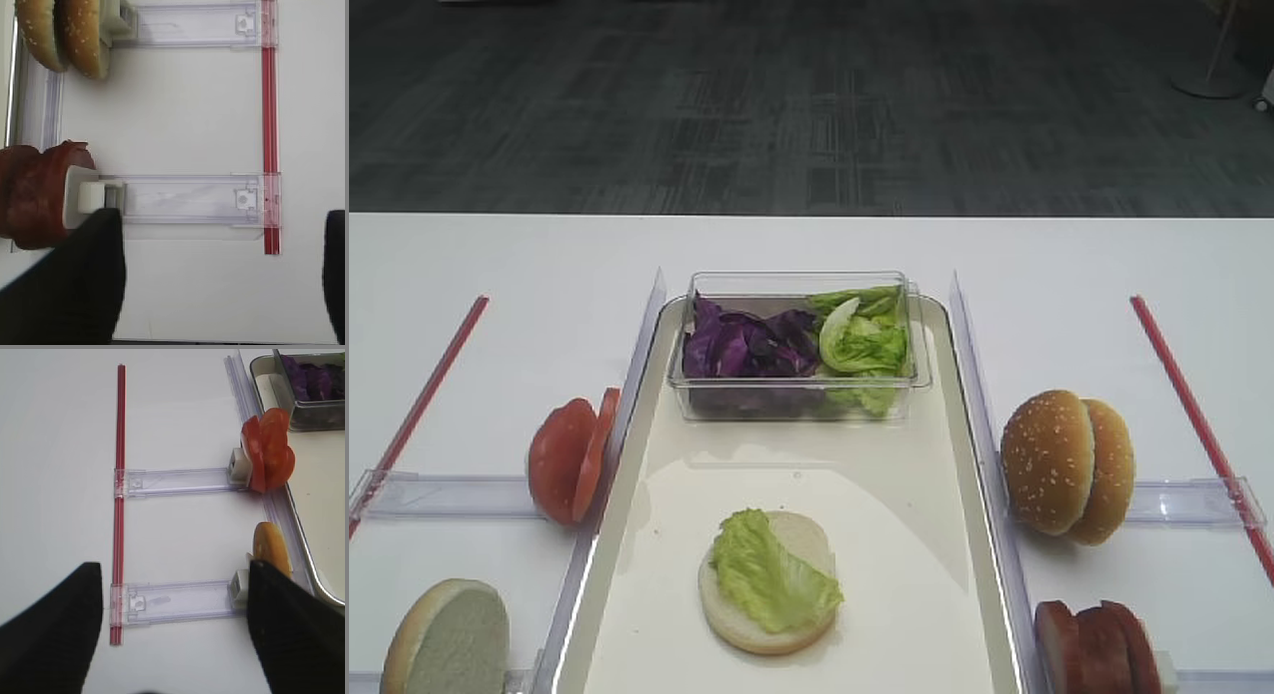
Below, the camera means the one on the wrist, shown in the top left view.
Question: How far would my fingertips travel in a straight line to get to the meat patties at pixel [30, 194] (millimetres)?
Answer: 205

